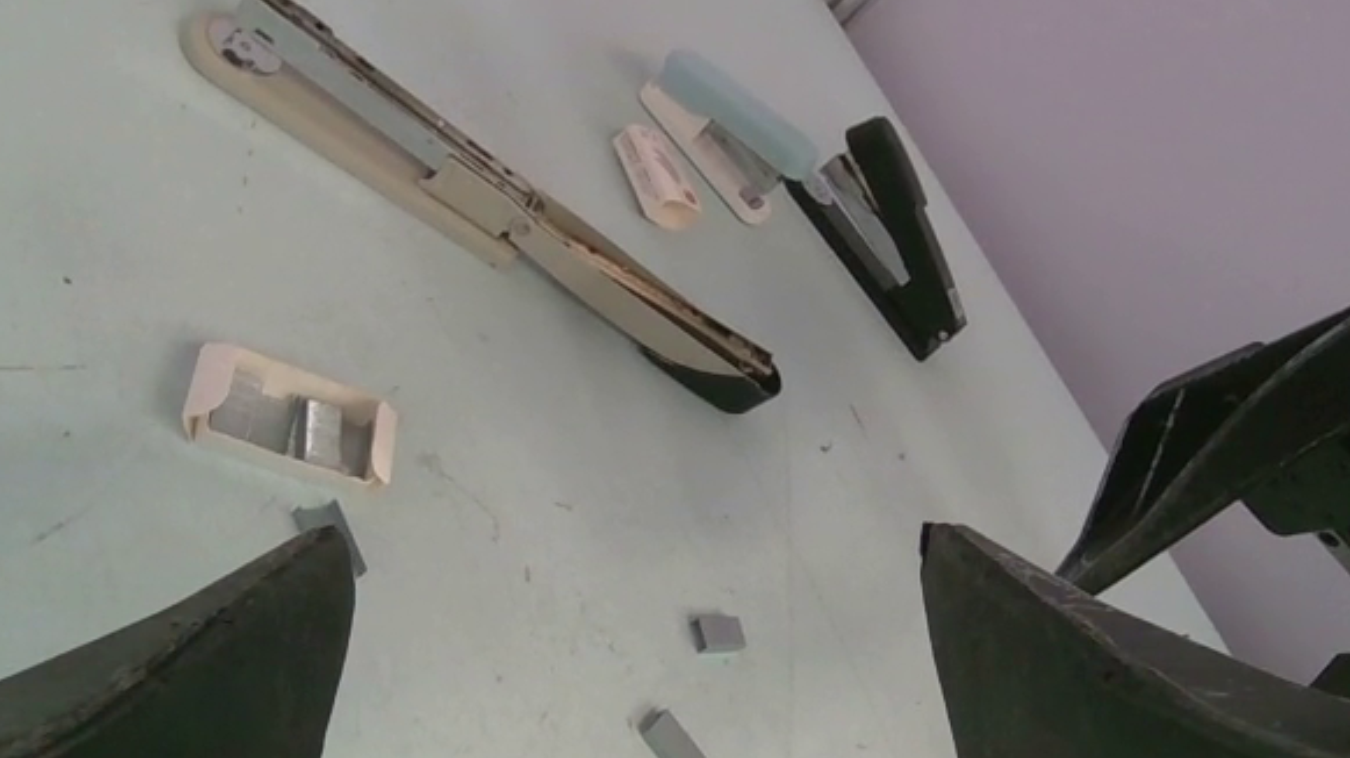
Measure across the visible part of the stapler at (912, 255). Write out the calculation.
Real size ~ 13.5 cm
Opposite edges: (839, 157), (964, 325)
Size in the image = sqrt((964 - 839)**2 + (325 - 157)**2) = 209 px
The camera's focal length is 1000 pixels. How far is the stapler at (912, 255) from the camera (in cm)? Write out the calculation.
Depth = focal length * real size / size in the image = 1000 * 13.5 / 209 = 64.6 cm
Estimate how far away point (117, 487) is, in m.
0.279
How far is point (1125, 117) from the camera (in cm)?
79.2
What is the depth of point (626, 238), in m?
0.505
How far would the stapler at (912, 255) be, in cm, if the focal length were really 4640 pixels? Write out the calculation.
Depth = focal length * real size / size in the image = 4640 * 13.5 / 209 = 299.7 cm
